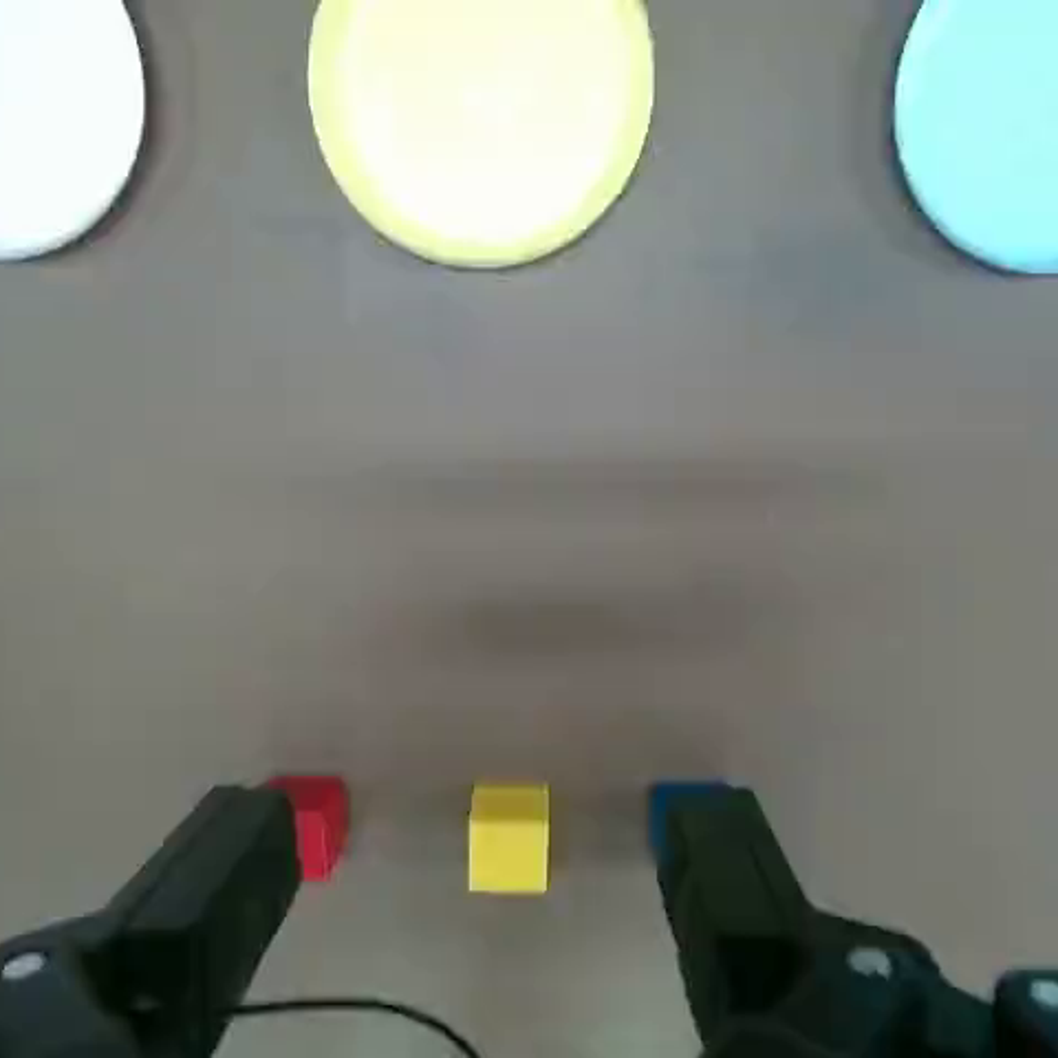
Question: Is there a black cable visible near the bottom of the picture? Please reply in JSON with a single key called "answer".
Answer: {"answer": "yes"}

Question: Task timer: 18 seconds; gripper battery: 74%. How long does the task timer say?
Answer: The task timer says 18 seconds.

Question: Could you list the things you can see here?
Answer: There are three round, plate-like discs, a few coloured blocks, two dark gripper fingers and a thin cable on a greyish surface.

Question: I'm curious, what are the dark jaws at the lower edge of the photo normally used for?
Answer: They are normally used for gripping and picking up objects.

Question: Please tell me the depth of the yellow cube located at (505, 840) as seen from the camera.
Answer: 524 mm.

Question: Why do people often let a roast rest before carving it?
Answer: Resting helps the meat hold on to its juices when it is cut.

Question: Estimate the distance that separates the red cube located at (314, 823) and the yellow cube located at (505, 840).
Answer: 118 mm.

